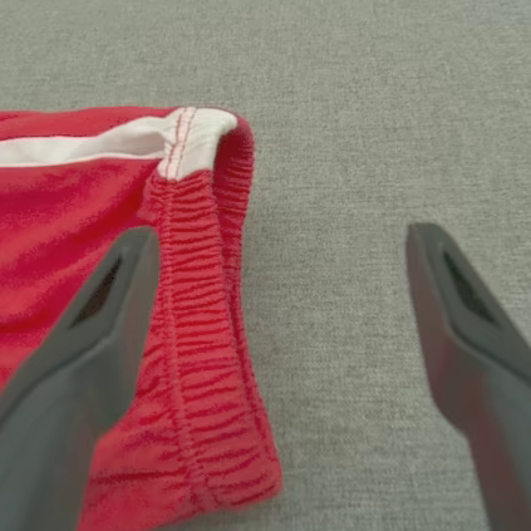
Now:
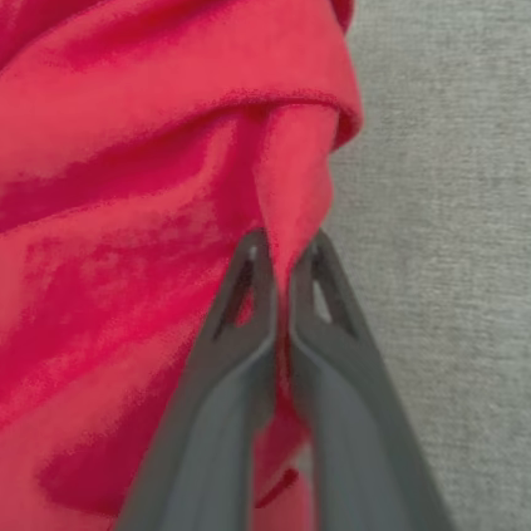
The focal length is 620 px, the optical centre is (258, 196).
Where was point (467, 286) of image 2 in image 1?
[385, 179]
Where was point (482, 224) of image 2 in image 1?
[389, 150]
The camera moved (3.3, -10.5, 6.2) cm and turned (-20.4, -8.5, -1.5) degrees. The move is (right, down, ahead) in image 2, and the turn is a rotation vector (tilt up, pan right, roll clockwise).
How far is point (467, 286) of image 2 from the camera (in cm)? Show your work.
In image 1: (385, 179)
Lens distortion: small
With the camera's turn undone = (385, 179) rotated by (20.4, 8.5, 1.5) degrees = (504, -56)
Disparity in y = -56 - 286 = -342 px
Pixels from centre = -56 - 196 = -252 px
Depth = (focal length · move down - pixels from centre · move ahead) / disparity = (620 · (-10.5) - (-252) · 6.2) / (-342) = (-6510 - (-1562.4)) / (-342) = -4947.6 / (-342) = 14.5 cm
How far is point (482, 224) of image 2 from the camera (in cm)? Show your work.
In image 1: (389, 150)
Lens distortion: small
With the camera's turn undone = (389, 150) rotated by (20.4, 8.5, 1.5) degrees = (513, -92)
Disparity in y = -92 - 224 = -316 px
Pixels from centre = -92 - 196 = -288 px
Depth = (focal length · move down - pixels from centre · move ahead) / disparity = (620 · (-10.5) - (-288) · 6.2) / (-316) = (-6510 - (-1785.6)) / (-316) = -4724.4 / (-316) = 15.0 cm
